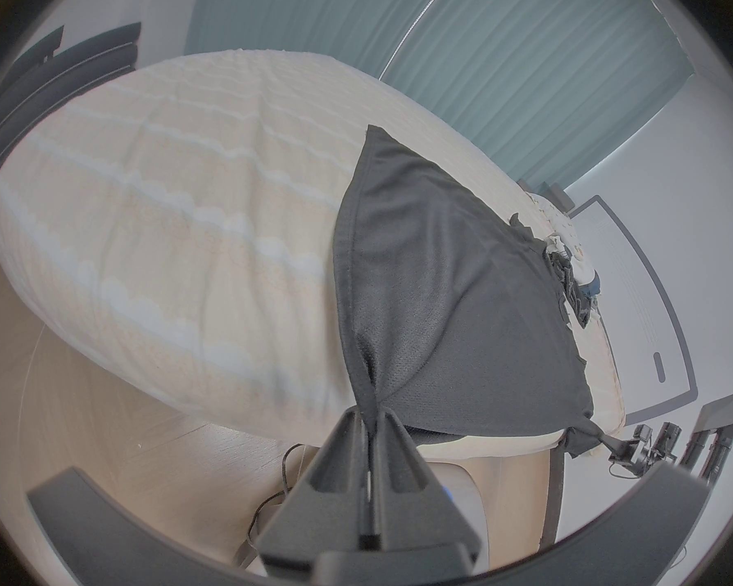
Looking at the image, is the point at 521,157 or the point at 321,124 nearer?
the point at 321,124

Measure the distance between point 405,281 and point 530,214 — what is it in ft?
3.379

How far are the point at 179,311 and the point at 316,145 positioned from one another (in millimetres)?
232

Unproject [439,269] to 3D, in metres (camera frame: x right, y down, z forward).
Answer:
(0.067, -0.022, 0.190)

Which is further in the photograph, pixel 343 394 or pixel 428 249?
pixel 428 249

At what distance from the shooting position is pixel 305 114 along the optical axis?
25.6 cm

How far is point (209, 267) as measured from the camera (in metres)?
0.110

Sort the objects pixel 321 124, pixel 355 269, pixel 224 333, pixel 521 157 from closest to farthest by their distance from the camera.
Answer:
pixel 224 333 < pixel 355 269 < pixel 321 124 < pixel 521 157

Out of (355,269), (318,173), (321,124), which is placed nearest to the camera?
(355,269)

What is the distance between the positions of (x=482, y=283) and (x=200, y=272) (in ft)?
0.847

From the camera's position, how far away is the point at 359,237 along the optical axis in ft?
0.550

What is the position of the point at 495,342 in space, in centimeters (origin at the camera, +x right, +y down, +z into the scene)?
(13.1, 5.0, 19.1)

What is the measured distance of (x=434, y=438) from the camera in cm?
12.8

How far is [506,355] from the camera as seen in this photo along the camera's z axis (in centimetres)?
19.2

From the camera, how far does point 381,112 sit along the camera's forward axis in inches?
17.21

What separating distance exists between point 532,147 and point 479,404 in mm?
1983

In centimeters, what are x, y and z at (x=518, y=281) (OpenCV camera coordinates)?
(23.6, -1.9, 28.8)

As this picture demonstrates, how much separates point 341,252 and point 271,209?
65 millimetres

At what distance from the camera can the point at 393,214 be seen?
0.203 m

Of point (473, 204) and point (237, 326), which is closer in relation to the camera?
point (237, 326)

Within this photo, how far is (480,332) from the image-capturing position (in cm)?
18.6

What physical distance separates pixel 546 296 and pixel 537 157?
5.668 ft

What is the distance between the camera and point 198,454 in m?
0.311
